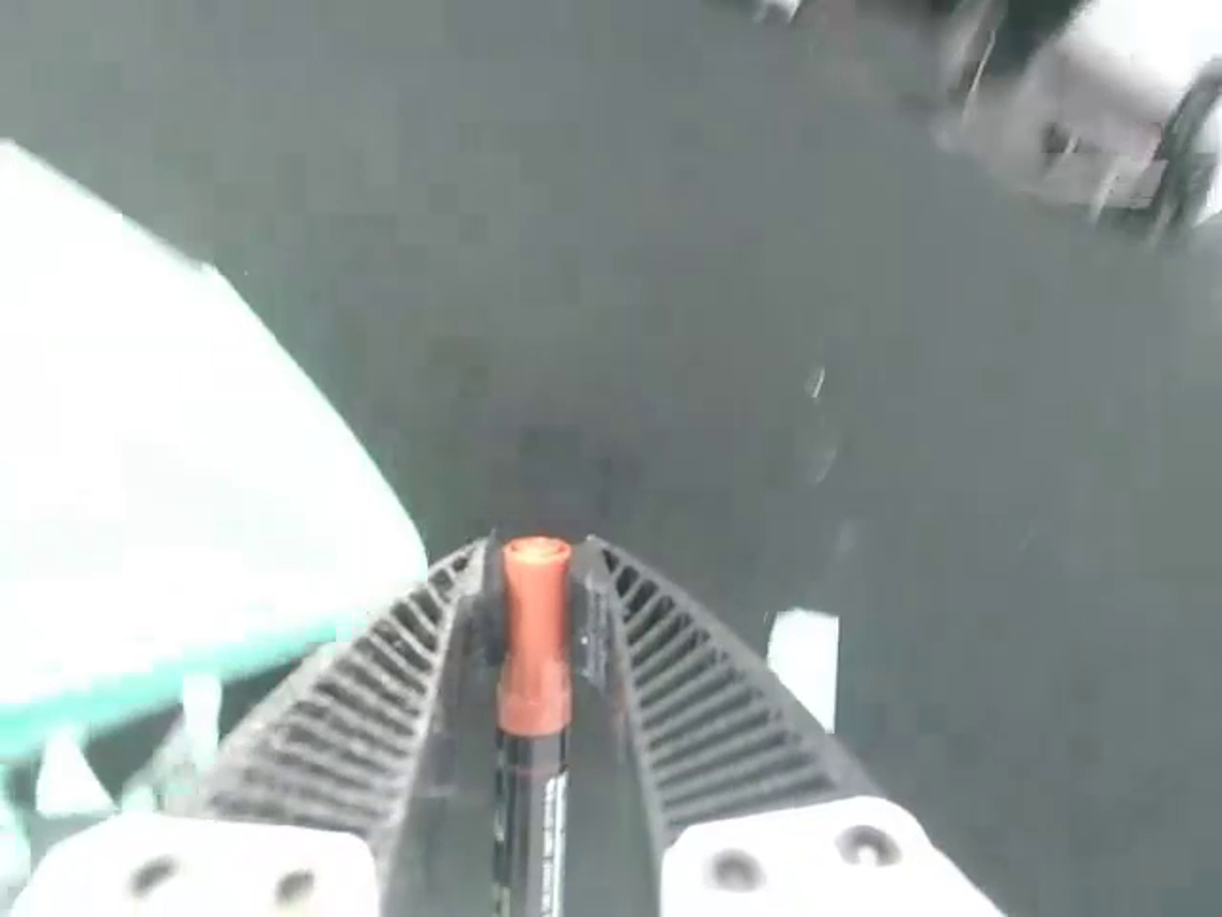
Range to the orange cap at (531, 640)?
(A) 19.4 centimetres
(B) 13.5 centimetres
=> (B) 13.5 centimetres
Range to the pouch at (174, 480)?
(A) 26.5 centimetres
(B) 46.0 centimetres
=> (A) 26.5 centimetres
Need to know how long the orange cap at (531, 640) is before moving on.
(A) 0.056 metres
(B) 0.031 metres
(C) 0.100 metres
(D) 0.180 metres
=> (B) 0.031 metres
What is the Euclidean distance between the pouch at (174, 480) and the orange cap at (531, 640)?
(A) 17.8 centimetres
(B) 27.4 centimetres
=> (A) 17.8 centimetres
